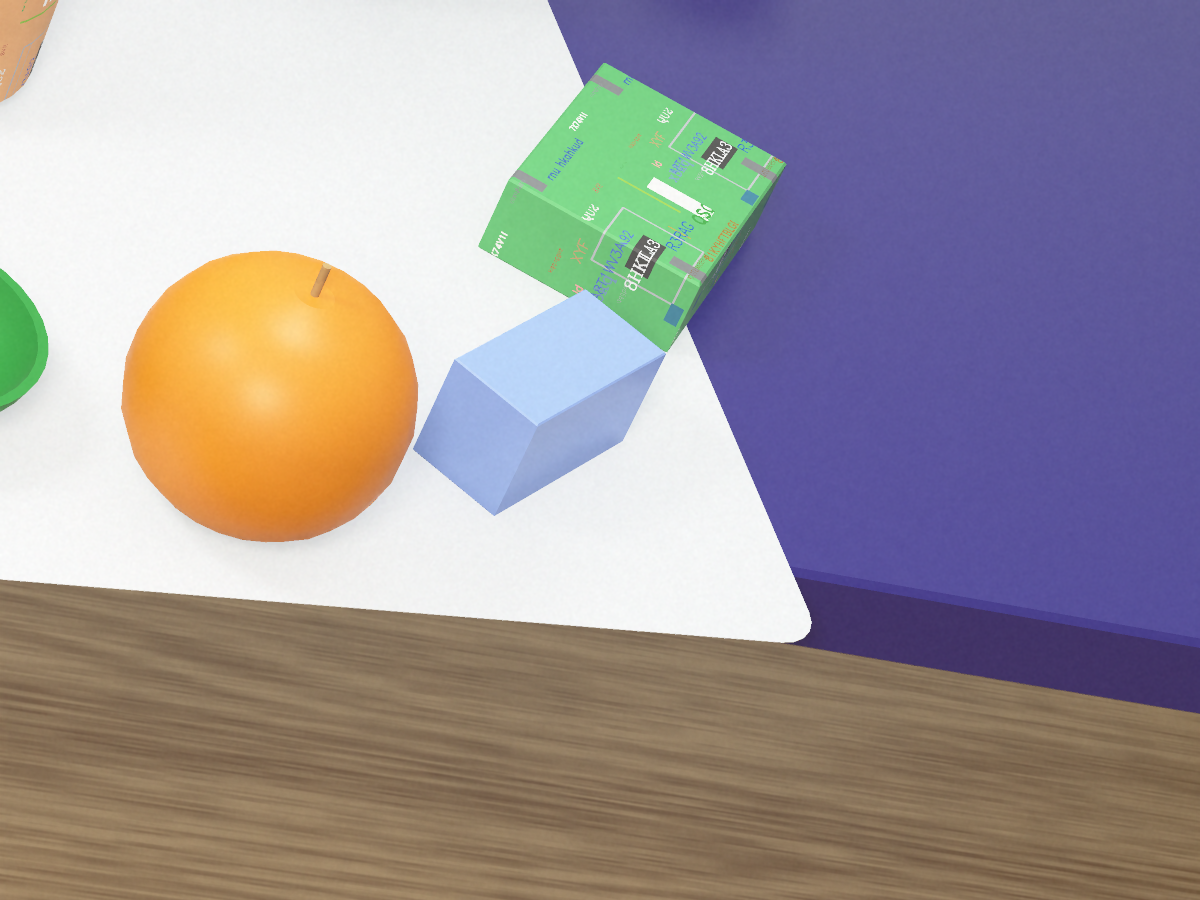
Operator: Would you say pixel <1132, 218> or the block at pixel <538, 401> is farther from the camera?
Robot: pixel <1132, 218>
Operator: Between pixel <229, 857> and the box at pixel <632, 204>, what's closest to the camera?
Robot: box at pixel <632, 204>
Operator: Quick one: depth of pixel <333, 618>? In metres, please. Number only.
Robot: 2.39
